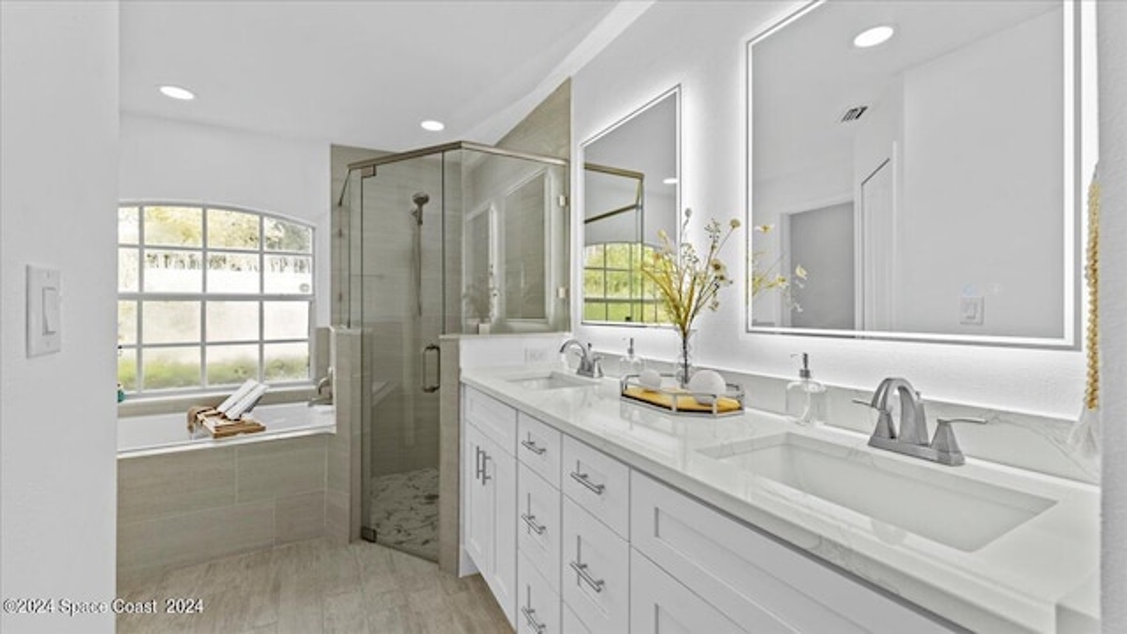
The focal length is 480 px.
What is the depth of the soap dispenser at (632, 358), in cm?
193.5
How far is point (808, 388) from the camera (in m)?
1.242
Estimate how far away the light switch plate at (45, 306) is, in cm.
61.7
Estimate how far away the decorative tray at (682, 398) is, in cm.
139.9
